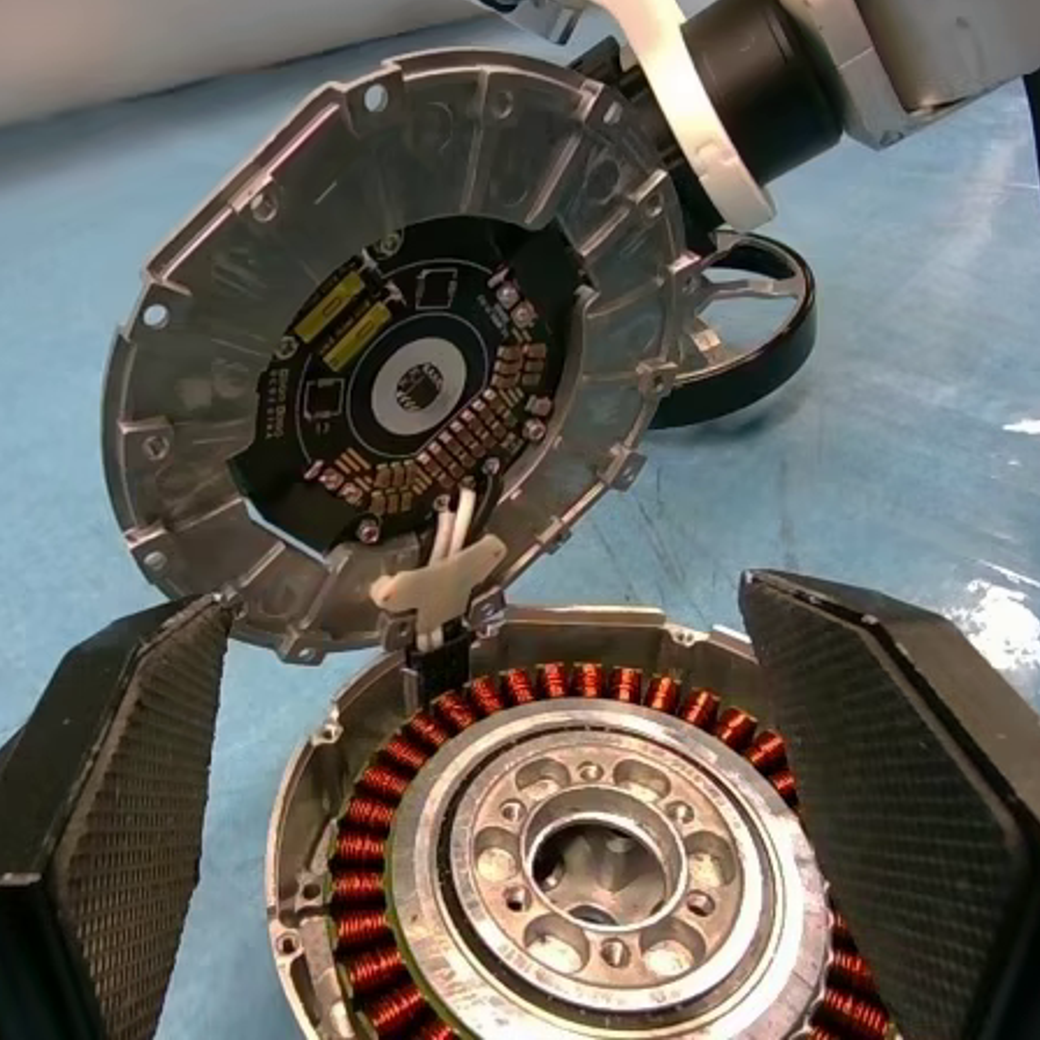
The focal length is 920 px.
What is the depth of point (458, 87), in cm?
10.2
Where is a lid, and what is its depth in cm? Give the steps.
Position in the image: (425, 302)
Edges: (167, 593), (639, 120)
Size in pixels = √((639 - 167)² + (593 - 120)²) = 668 px
True size ≈ 8.7 cm
Distance = focal length × true size / size in pixels = 920 × 8.7 / 668 = 12.0 cm
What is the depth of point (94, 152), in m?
0.478
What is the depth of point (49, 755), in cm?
7.1
